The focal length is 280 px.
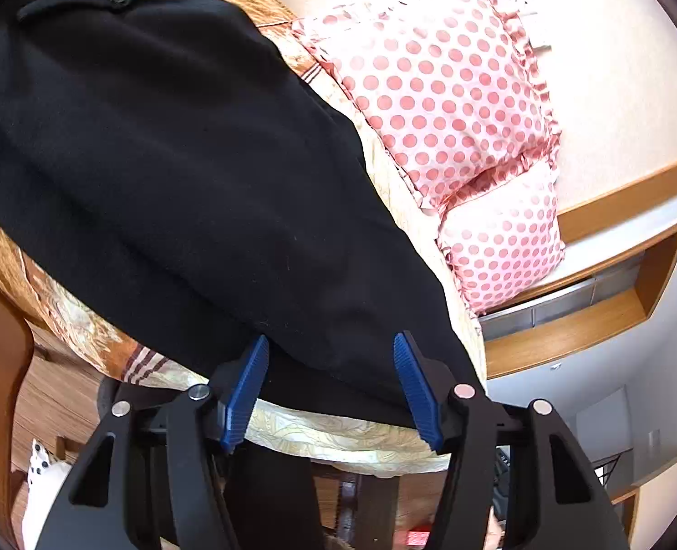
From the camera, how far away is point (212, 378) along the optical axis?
0.268ft

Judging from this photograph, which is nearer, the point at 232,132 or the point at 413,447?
the point at 232,132

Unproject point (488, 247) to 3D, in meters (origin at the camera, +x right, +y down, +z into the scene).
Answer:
(0.385, -0.069, 0.641)

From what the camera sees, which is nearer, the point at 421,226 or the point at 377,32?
the point at 377,32

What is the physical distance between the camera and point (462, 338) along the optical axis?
58.3cm

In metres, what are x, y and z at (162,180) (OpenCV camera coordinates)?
(-0.064, -0.034, 0.083)

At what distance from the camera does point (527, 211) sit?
0.582 m

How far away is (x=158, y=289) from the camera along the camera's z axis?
82 millimetres

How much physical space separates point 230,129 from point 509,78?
1.947ft

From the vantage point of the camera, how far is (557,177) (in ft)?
1.946

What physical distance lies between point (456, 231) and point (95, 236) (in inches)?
27.51

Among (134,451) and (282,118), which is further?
(282,118)

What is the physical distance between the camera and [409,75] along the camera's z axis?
0.396 m

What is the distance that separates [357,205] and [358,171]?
38 millimetres

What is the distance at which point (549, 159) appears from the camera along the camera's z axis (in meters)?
0.551

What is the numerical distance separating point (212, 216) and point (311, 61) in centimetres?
38.4

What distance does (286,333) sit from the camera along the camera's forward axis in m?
0.131
